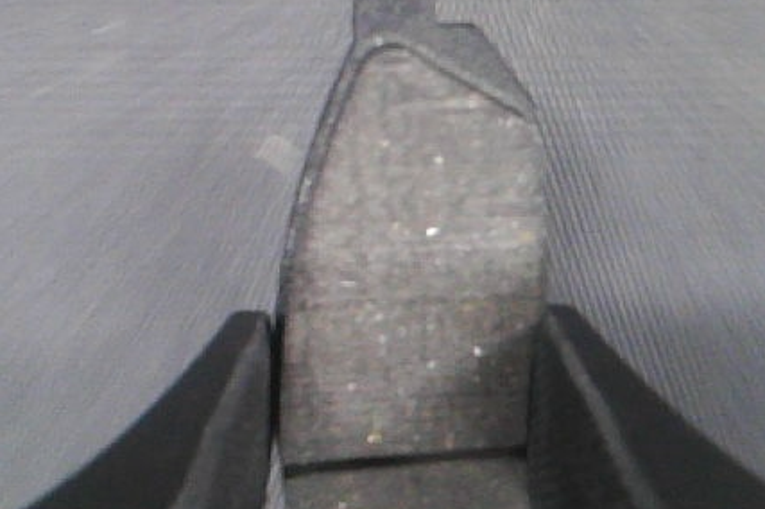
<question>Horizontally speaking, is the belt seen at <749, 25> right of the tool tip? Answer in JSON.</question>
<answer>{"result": true}</answer>
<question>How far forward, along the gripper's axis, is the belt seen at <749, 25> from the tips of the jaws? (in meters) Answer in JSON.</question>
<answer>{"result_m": 0.061}</answer>
